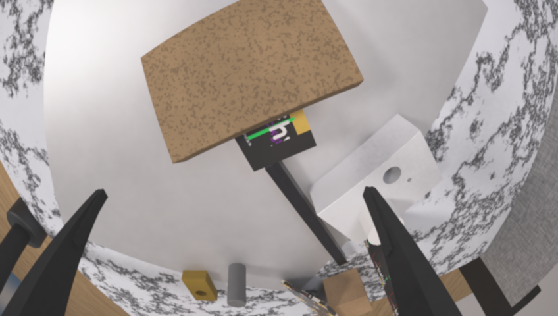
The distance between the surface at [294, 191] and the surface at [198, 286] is 21.6 cm.
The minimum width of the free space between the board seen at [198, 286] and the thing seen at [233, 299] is 3.4 cm.
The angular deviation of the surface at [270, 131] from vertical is 90°.
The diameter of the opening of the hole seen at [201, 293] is 1.8 cm.
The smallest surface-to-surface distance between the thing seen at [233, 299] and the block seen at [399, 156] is 14.4 cm.
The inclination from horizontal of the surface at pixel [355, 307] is 0°.
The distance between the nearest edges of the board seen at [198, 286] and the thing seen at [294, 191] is 16.6 cm.
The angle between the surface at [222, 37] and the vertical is 61°.
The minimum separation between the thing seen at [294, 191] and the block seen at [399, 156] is 0.7 cm.
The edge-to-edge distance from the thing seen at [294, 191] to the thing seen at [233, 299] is 11.0 cm.
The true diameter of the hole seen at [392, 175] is 1.9 cm.
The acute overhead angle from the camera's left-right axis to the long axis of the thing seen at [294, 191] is 60°.
